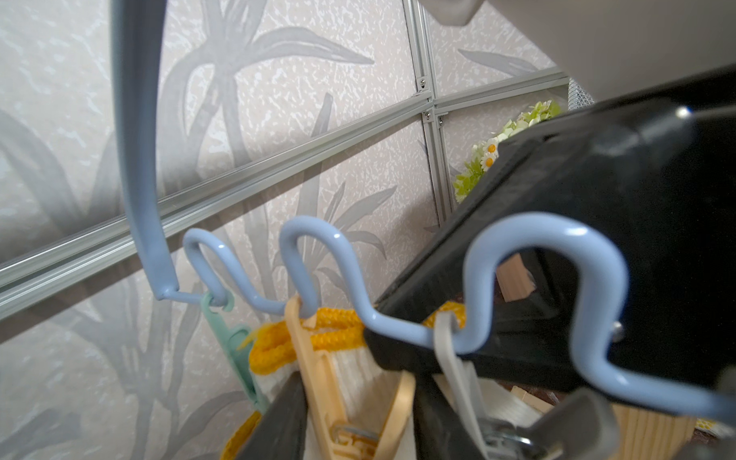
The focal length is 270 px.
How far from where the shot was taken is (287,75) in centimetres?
37.2

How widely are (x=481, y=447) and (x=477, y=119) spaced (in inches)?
24.06

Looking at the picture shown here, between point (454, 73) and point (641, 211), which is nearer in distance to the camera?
point (641, 211)

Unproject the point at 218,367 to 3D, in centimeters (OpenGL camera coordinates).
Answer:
(-18.3, -15.7, -32.5)

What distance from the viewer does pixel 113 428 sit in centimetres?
25.2

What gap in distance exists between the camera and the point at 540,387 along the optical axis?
77 millimetres

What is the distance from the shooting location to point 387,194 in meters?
0.567

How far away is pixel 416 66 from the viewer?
0.588 meters

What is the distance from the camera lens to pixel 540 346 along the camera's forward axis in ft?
0.268

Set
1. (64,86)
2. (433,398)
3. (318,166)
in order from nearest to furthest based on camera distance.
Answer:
1. (433,398)
2. (64,86)
3. (318,166)

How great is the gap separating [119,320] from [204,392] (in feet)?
0.413

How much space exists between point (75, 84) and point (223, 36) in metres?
0.150

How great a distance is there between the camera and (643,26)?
0.062 m

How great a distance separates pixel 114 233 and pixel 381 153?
425mm

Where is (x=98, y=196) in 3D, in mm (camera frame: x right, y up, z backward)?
(-243, 28, -235)

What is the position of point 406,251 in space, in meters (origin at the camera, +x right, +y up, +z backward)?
(0.089, -0.047, -0.630)

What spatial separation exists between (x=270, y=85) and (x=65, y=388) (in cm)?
35.8

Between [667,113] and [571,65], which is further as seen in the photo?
[571,65]

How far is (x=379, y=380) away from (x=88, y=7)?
0.356 m

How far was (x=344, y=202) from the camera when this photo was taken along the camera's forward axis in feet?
1.552

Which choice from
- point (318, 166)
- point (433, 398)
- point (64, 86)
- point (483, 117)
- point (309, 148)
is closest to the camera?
point (433, 398)

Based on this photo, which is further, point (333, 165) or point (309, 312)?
point (333, 165)

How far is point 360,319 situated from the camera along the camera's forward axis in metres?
0.091
